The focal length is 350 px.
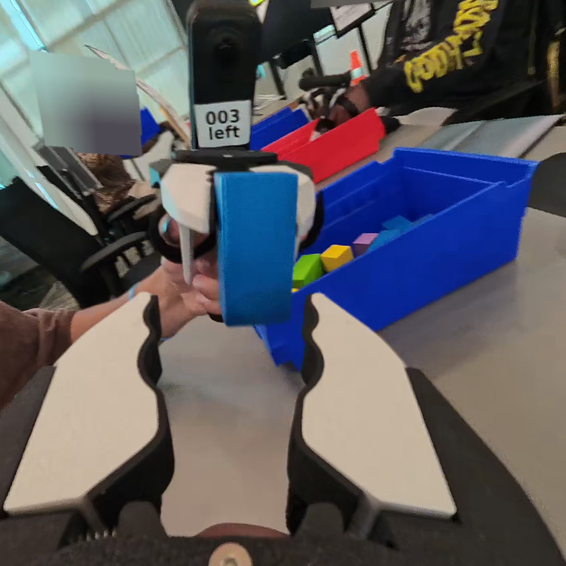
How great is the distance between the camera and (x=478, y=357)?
335 mm

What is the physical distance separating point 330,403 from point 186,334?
501mm

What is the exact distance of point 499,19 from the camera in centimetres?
101.6

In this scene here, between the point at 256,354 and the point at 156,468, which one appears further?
the point at 256,354

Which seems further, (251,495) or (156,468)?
(251,495)

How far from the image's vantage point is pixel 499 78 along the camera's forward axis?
1125 millimetres

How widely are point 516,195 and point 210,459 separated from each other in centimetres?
38.7

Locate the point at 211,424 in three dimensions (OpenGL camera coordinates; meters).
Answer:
(-0.080, -0.160, -0.369)

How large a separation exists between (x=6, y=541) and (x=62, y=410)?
0.088 ft

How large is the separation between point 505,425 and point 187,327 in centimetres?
43.4

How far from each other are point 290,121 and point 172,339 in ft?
3.593

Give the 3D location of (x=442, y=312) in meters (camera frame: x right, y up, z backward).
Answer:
(0.162, -0.035, -0.395)

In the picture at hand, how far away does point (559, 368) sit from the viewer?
30.2cm

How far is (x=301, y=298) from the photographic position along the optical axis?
33.9cm

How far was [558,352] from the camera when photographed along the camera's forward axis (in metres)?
0.315

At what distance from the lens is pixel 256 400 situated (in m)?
0.379

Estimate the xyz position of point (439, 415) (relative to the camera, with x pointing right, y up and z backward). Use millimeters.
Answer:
(34, -30, -81)

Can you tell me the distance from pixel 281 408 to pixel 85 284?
1109 mm

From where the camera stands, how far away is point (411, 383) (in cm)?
8.9

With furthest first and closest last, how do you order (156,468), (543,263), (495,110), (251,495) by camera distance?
1. (495,110)
2. (543,263)
3. (251,495)
4. (156,468)

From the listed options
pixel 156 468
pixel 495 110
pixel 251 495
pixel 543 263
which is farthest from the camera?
pixel 495 110

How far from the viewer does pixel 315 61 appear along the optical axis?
11.698ft

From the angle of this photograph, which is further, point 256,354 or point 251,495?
point 256,354
